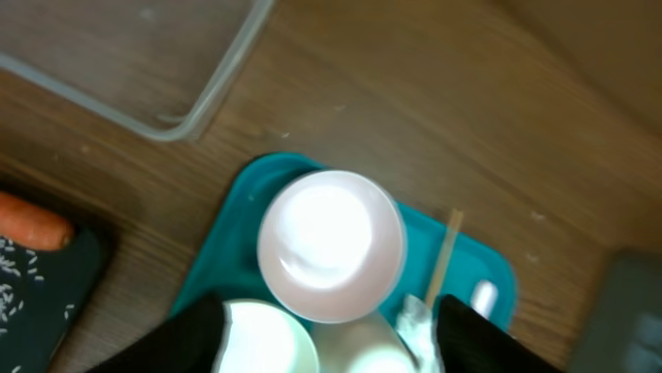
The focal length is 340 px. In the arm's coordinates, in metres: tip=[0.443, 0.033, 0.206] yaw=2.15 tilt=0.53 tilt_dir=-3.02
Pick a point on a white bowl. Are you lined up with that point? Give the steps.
White bowl: pixel (332, 249)
Where the gripper would land: (274, 230)
Offset right in the picture ≈ 0.050 m
Offset up in the picture ≈ -0.018 m
Picture right, in the arm's axes = (cos(yaw), sin(yaw)) = (cos(2.15), sin(2.15)) = (-0.547, 0.837)
Picture up, in the arm's axes = (-sin(yaw), cos(yaw)) = (-0.837, -0.547)
Move = offset right · picture right + offset up · picture up = 0.050 · (-0.547, 0.837) + (-0.018) · (-0.837, -0.547) = (-0.012, 0.052) m
New position = tip + move = (0.443, 0.033) + (-0.012, 0.052) = (0.431, 0.085) m
Length of the move = √((-0.012)² + 0.052²) = 0.053 m
Lined up (within 0.02 m)? 0.053 ≥ 0.02, so no
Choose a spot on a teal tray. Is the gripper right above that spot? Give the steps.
Teal tray: pixel (223, 274)
Where the gripper would land: (274, 230)
Offset right in the picture ≈ -0.042 m
Offset up in the picture ≈ -0.040 m
Picture right, in the arm's axes = (cos(yaw), sin(yaw)) = (cos(2.15), sin(2.15)) = (-0.547, 0.837)
Picture up, in the arm's axes = (-sin(yaw), cos(yaw)) = (-0.837, -0.547)
Move = offset right · picture right + offset up · picture up = -0.042 · (-0.547, 0.837) + (-0.040) · (-0.837, -0.547) = (0.056, -0.013) m
New position = tip + move = (0.443, 0.033) + (0.056, -0.013) = (0.499, 0.020) m
Length of the move = √(0.056² + (-0.013)²) = 0.057 m
Lined up (within 0.02 m)? 0.057 ≥ 0.02, so no
